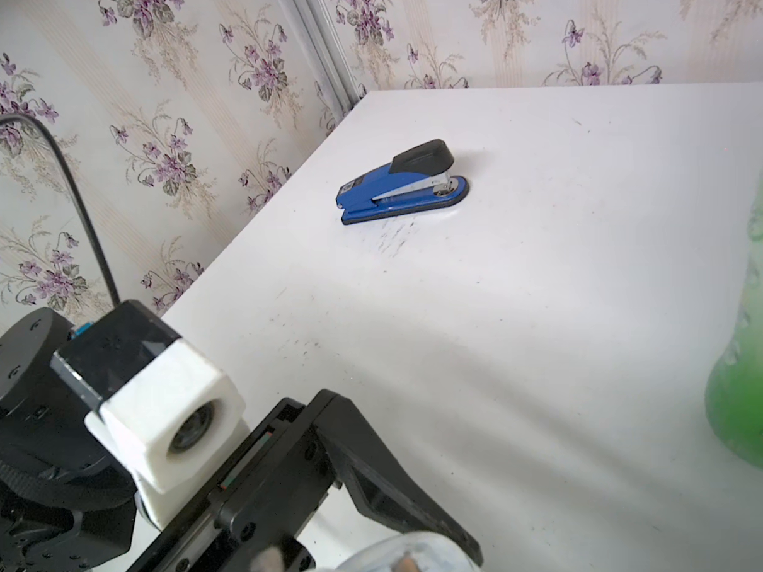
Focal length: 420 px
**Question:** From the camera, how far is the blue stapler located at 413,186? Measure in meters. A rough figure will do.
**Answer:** 0.47 meters.

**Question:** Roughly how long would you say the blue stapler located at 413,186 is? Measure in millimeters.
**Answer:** My estimate is 137 millimeters.

